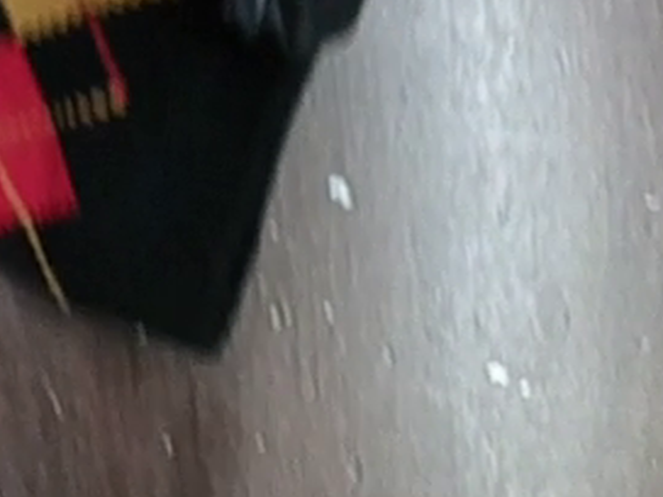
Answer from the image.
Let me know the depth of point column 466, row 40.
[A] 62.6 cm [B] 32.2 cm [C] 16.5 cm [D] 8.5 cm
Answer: C
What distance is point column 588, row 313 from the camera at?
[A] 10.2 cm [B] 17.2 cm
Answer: B
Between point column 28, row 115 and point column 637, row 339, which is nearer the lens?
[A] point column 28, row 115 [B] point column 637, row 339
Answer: A
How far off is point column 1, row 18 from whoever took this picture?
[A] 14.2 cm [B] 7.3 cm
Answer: A
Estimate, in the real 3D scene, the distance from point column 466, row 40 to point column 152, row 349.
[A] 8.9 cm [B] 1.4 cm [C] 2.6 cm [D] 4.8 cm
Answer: A
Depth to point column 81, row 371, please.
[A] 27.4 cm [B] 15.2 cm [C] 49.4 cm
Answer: B
